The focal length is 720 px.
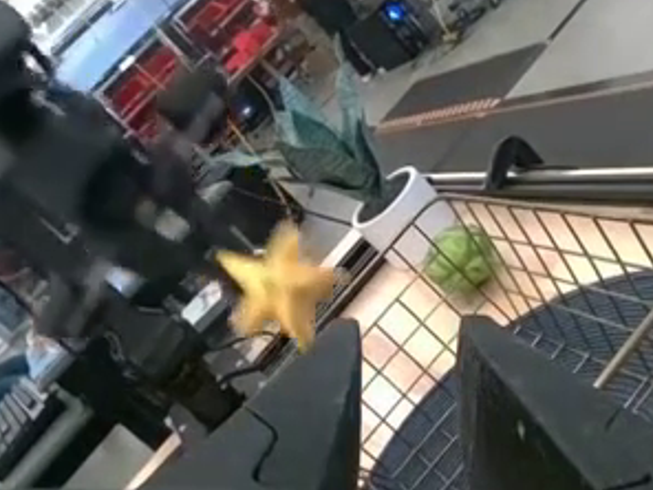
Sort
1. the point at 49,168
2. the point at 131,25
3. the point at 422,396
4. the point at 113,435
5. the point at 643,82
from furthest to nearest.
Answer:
the point at 131,25, the point at 643,82, the point at 113,435, the point at 422,396, the point at 49,168

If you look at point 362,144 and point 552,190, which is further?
point 362,144

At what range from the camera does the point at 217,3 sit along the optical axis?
4.573 m

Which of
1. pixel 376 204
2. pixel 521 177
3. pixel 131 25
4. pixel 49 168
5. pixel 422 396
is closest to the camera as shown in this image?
pixel 49 168

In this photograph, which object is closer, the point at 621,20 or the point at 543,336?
the point at 543,336

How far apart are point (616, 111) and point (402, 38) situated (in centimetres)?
256.6

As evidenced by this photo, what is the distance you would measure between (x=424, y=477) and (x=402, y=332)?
0.200 m

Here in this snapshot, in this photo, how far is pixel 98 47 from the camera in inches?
174.24

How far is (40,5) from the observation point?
4269 mm

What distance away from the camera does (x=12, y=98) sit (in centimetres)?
40.2

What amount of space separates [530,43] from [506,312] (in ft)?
11.329

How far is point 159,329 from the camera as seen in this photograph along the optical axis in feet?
2.543

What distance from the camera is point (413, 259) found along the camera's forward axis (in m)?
0.787

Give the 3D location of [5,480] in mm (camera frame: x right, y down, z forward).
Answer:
(-514, 376, 1158)

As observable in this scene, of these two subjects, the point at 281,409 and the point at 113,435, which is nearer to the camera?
the point at 281,409

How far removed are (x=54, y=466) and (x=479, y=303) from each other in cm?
81.4

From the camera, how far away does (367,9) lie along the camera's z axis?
480.1cm

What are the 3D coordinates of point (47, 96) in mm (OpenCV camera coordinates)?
(-163, -87, 417)

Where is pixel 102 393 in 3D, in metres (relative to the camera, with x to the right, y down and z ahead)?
(-0.350, 0.233, 1.130)

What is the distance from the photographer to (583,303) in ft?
1.734

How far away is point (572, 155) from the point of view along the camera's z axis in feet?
8.479

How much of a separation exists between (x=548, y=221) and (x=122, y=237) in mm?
394

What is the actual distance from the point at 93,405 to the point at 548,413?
1160 millimetres
